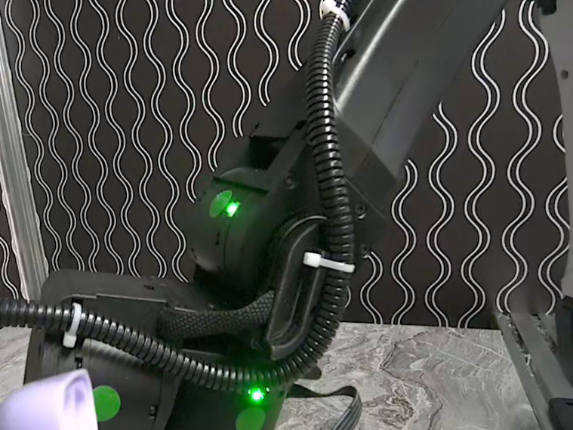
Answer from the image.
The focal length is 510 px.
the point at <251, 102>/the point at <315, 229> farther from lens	the point at <251, 102>
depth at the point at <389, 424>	20.4 inches
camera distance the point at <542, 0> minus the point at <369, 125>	4.5 inches
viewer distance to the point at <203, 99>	29.0 inches
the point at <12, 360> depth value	25.1 inches
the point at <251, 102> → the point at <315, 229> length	21.2 inches
